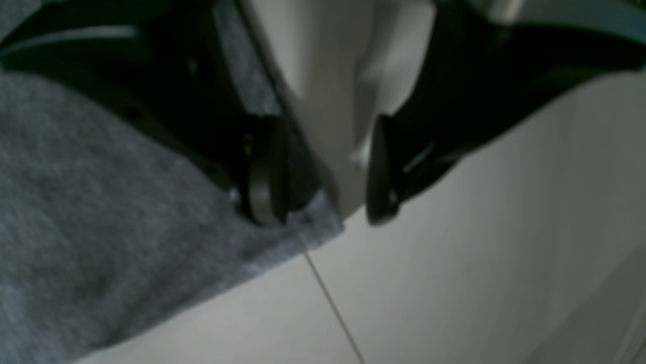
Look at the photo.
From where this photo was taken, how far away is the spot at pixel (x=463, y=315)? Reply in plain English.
Somewhere near 16.8cm.
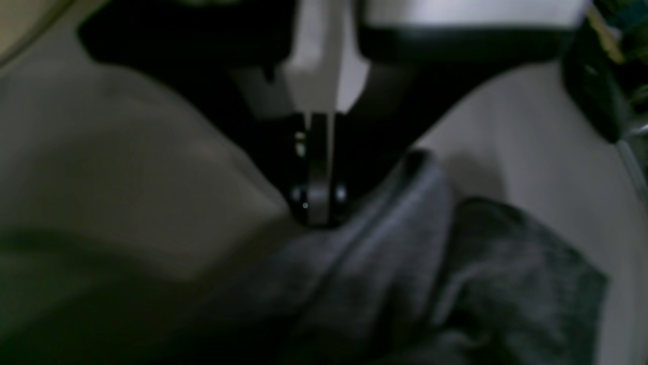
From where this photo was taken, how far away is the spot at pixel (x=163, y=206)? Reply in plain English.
Somewhere near 9.1cm.
